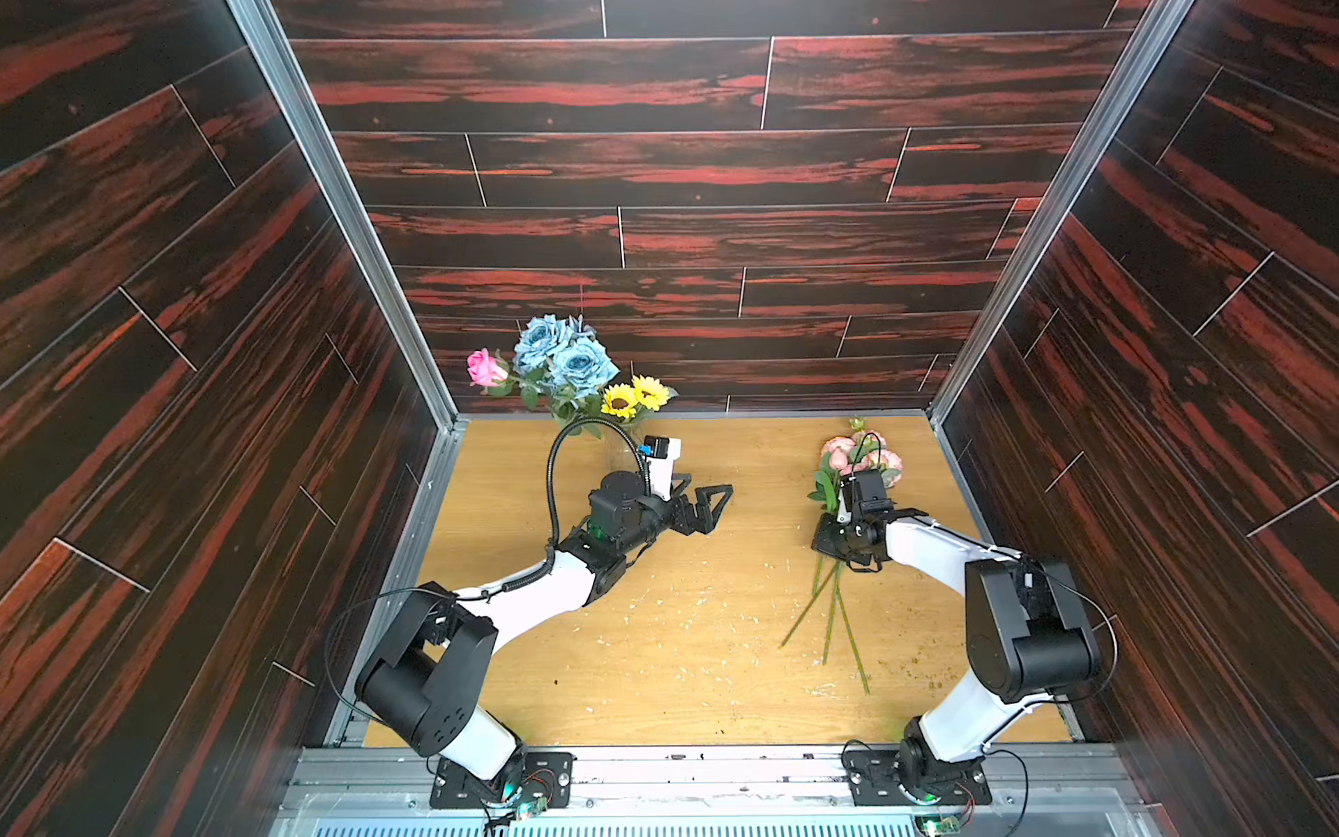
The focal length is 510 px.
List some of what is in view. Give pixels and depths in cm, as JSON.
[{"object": "yellow sunflower small", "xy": [651, 392], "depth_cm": 96.2}, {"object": "magenta rose", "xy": [485, 370], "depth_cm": 74.4}]
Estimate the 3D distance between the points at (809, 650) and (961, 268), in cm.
75.9
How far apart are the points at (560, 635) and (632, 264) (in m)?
0.684
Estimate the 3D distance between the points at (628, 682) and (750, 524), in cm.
38.4
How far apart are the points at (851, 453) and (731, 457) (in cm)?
25.4
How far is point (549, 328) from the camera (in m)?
0.788
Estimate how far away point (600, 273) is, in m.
0.958
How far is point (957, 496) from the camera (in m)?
1.082
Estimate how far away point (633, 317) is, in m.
1.030
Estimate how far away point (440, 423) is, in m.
1.240
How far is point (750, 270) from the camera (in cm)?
94.9
